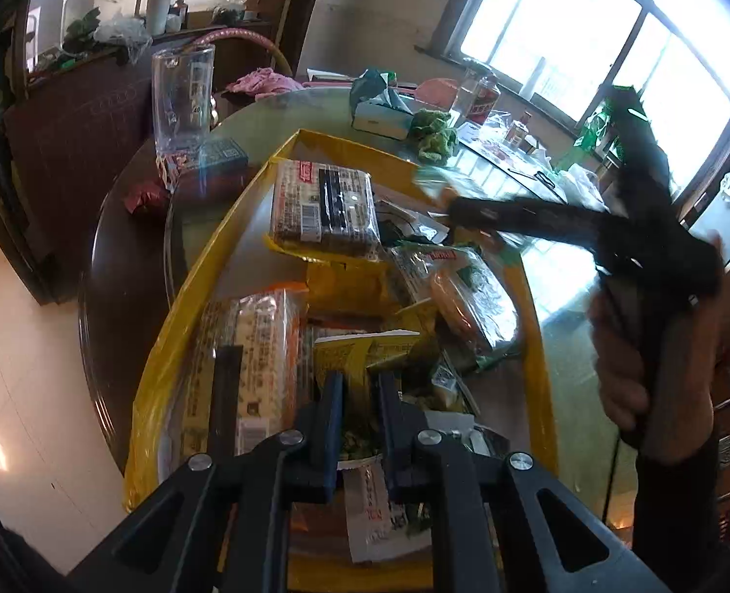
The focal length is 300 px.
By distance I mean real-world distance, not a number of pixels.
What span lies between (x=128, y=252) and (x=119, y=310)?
2.44 inches

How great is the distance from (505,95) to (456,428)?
1.739m

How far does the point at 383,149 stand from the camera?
1.256 ft

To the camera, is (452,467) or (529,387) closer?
(452,467)

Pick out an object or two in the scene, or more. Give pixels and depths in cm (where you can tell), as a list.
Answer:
- yellow tray (246, 201): 18.5 cm
- small yellow-green snack packet (363, 350): 12.5 cm
- clear plastic jug (182, 94)

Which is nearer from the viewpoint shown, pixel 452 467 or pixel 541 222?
pixel 452 467

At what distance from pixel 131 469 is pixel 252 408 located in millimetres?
64

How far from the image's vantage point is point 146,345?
176 millimetres

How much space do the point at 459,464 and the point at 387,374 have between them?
0.163 feet

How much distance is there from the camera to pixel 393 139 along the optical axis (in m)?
0.414

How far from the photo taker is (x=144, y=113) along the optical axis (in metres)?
0.736

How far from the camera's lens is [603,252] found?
10.2cm

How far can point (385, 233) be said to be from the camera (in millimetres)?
216

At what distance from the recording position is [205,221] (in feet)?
0.754

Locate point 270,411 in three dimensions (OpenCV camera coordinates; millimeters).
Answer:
(-40, 48, 116)

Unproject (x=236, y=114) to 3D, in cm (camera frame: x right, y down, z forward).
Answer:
(-18.5, -26.5, 35.0)

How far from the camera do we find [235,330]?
139 millimetres

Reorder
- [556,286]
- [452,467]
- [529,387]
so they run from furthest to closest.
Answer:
[556,286]
[529,387]
[452,467]
